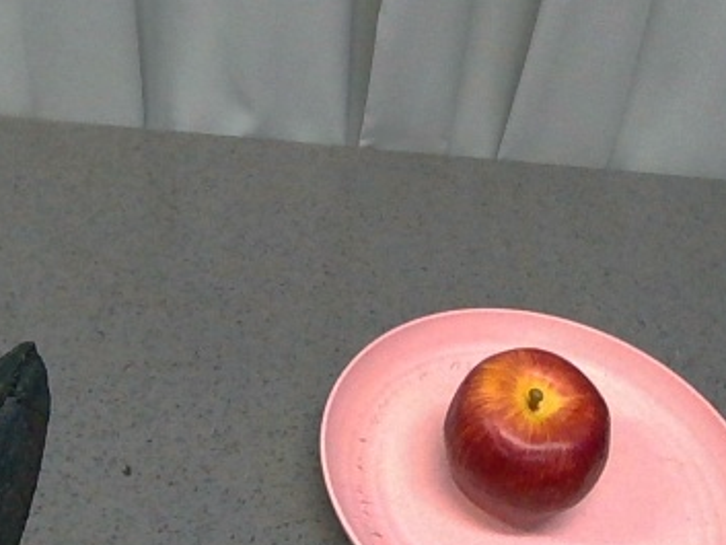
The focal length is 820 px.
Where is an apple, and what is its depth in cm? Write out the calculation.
Position in the image: (525, 418)
Edge pixels: (488, 513), (564, 360)
Size in the image = sqrt((564 - 488)^2 + (513 - 360)^2) = 171 px
True size ≈ 8.2 cm
Depth = focal length * true size / size in the image = 820 * 8.2 / 171 = 39.3 cm
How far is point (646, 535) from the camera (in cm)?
41.0
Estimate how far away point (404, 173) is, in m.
0.710
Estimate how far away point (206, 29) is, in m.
0.699
